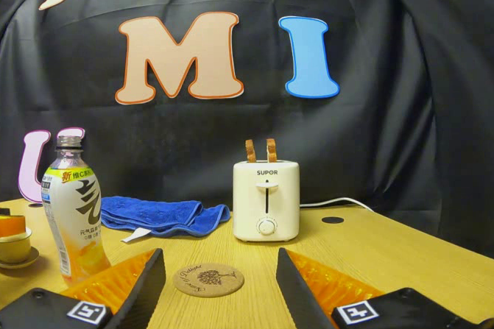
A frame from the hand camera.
How wide must the gripper open to fit around the white toaster located at x=266, y=181? I need it in mm. Format: JSON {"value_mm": 132}
Is the blue towel located at x=128, y=214 nearer the camera than the bottle located at x=69, y=181, or is it the reverse? Format: JSON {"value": "bottle"}
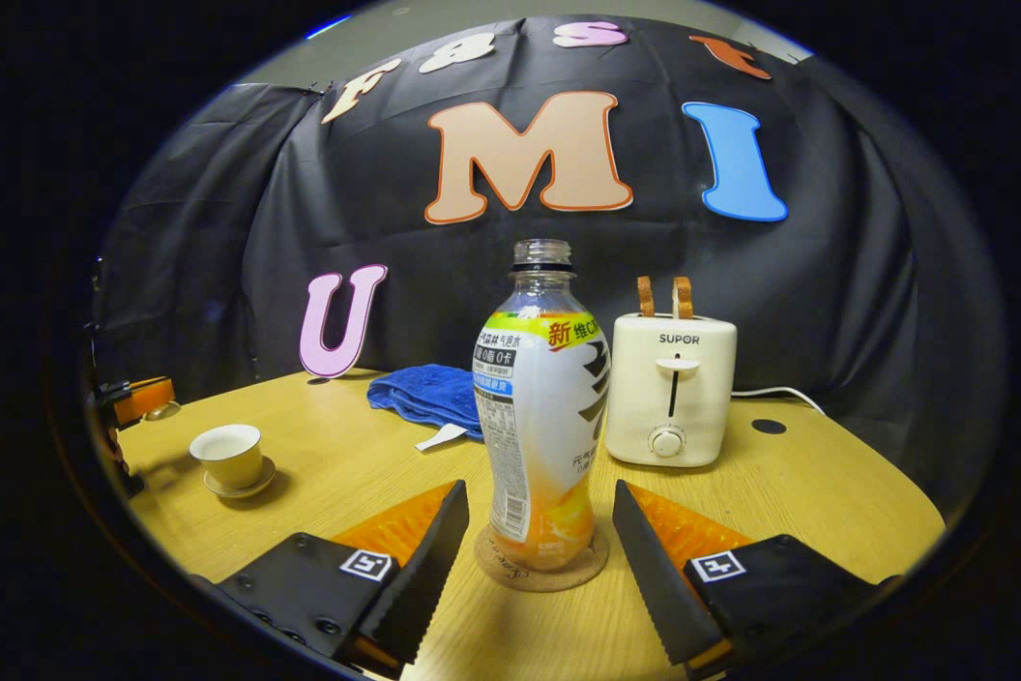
How wide must the gripper open to fit around the bottle located at x=540, y=349? I need it in mm. Format: JSON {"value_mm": 49}
Is the round cork coaster located at x=514, y=577 nearer the camera than the blue towel located at x=424, y=390, or is it the reverse? Format: JSON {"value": "round cork coaster"}
